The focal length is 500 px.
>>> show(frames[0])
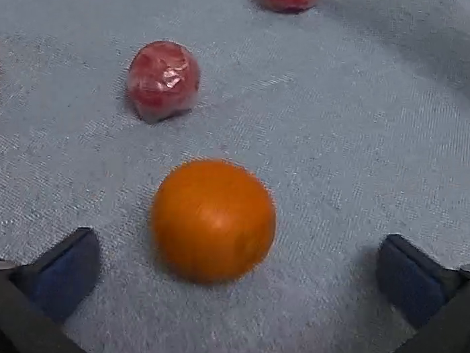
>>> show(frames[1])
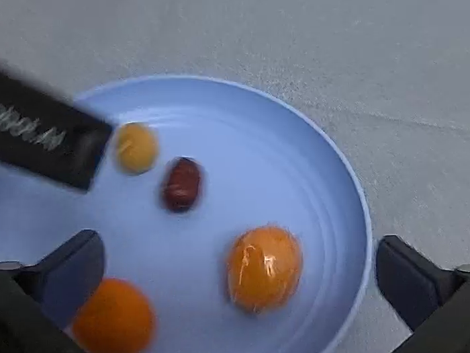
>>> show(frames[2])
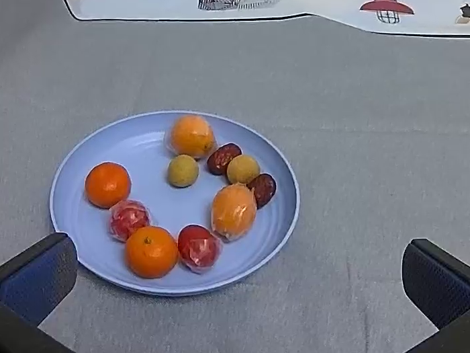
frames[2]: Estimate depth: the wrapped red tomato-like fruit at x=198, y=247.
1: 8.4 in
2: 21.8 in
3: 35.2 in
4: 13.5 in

4

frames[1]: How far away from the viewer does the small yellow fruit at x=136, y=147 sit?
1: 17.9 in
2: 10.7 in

2

